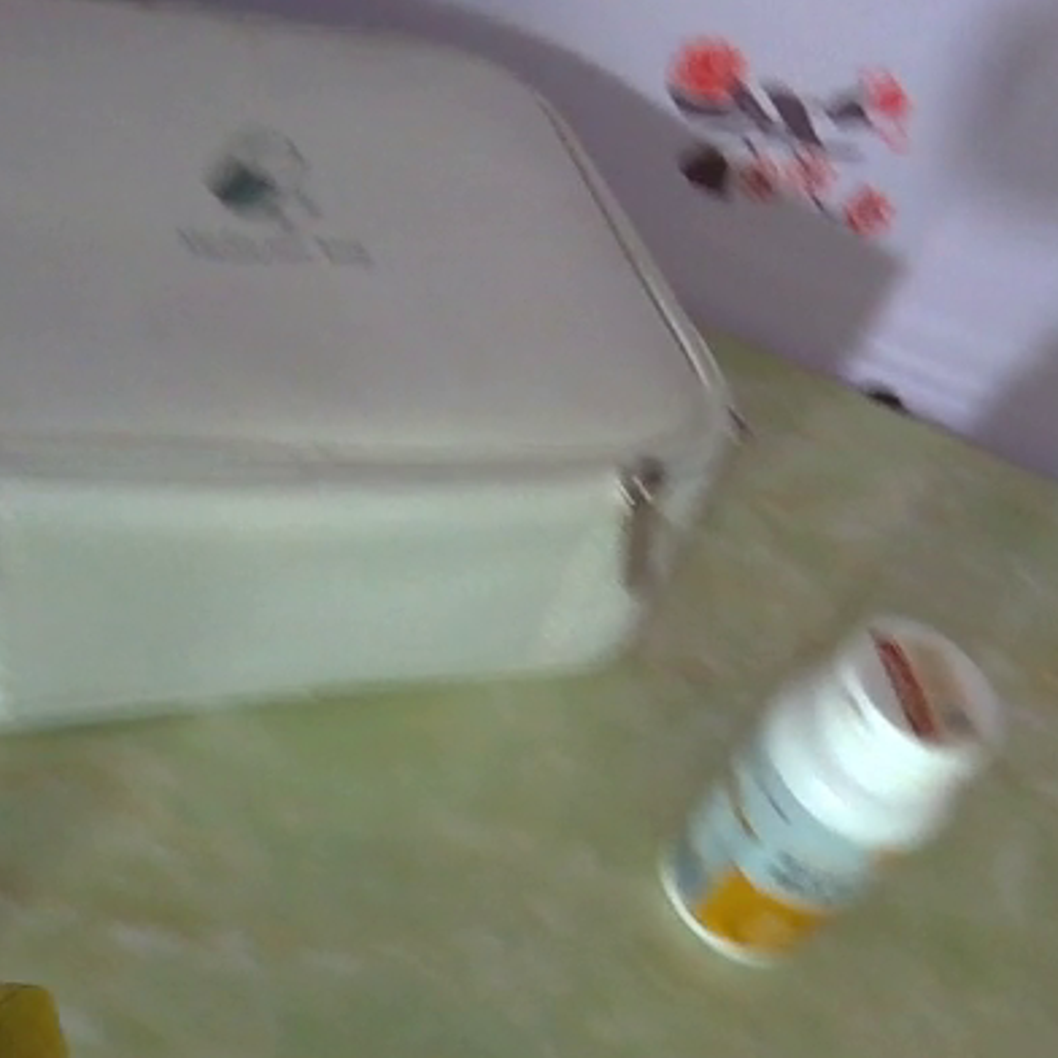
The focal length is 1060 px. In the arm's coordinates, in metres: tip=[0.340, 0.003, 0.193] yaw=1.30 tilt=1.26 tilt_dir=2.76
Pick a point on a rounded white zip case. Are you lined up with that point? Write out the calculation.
Rounded white zip case: at (201, 484)
Going straight down, the gripper lands: below the picture
Error right in the picture ~ -0.065 m
Error up in the picture ~ 0.146 m
Picture right, in the arm's axes = (cos(yaw), sin(yaw)) = (cos(1.30), sin(1.30)) = (0.267, 0.964)
Picture up, in the arm's axes = (-sin(yaw), cos(yaw)) = (-0.964, 0.267)
Move = error right * picture right + error up * picture up = -0.065 * (0.267, 0.964) + 0.146 * (-0.964, 0.267) = (-0.158, -0.024) m
New position = tip + move = (0.340, 0.003) + (-0.158, -0.024) = (0.182, -0.021) m
Length of the move = sqrt((-0.158)**2 + (-0.024)**2) = 0.160 m
Lined up (within 0.02 m)? 0.160 >= 0.02, so no
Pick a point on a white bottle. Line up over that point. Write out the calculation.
White bottle: at (827, 786)
Going straight down, the gripper lands: below the picture
Error right in the picture ~ 0.090 m
Error up in the picture ~ 0.104 m
Picture right, in the arm's axes = (cos(yaw), sin(yaw)) = (cos(1.30), sin(1.30)) = (0.267, 0.964)
Picture up, in the arm's axes = (-sin(yaw), cos(yaw)) = (-0.964, 0.267)
Move = error right * picture right + error up * picture up = 0.090 * (0.267, 0.964) + 0.104 * (-0.964, 0.267) = (-0.076, 0.115) m
New position = tip + move = (0.340, 0.003) + (-0.076, 0.115) = (0.264, 0.118) m
Length of the move = sqrt((-0.076)**2 + 0.115**2) = 0.138 m
Lined up before the move (within 0.02 m)? 0.138 >= 0.02, so no
